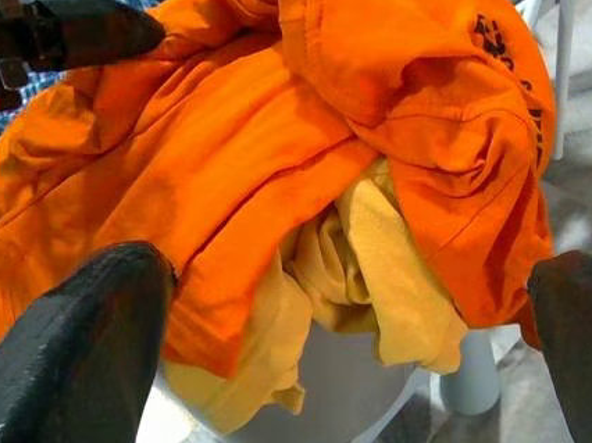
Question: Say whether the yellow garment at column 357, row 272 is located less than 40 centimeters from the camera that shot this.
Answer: Yes.

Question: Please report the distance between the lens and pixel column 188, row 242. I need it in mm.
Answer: Approximately 243 millimeters.

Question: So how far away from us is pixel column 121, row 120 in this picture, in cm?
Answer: Approximately 29.1 centimeters.

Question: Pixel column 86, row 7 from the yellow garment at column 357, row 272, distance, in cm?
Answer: Approximately 17.2 centimeters.

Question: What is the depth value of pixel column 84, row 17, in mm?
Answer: Approximately 263 millimeters.

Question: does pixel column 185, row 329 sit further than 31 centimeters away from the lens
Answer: No.

